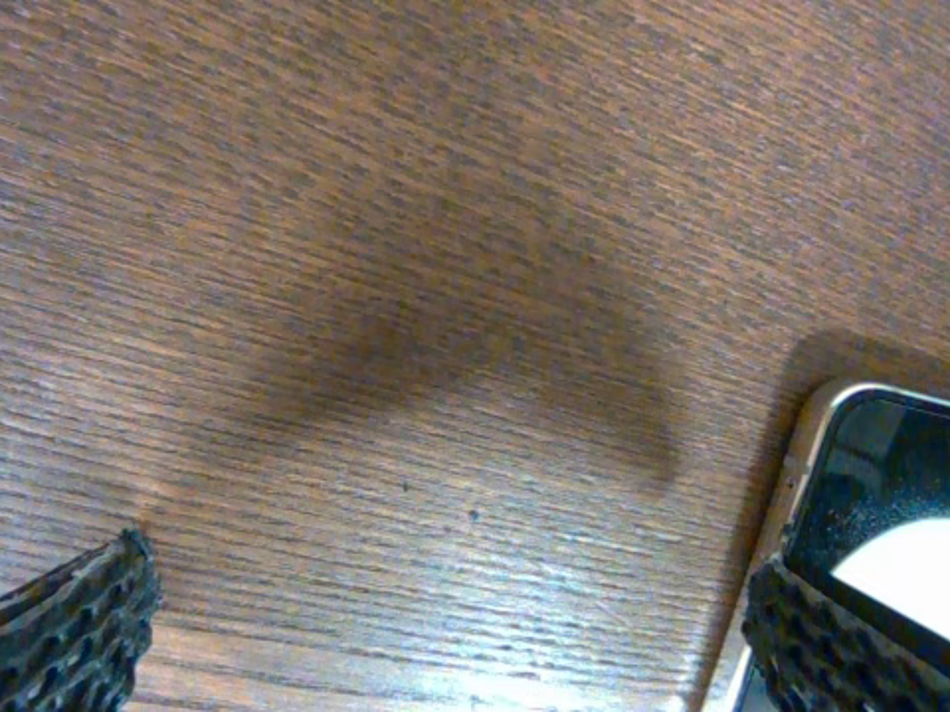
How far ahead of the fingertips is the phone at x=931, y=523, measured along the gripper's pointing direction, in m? approximately 0.024 m
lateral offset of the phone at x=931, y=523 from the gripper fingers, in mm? right by 90 mm
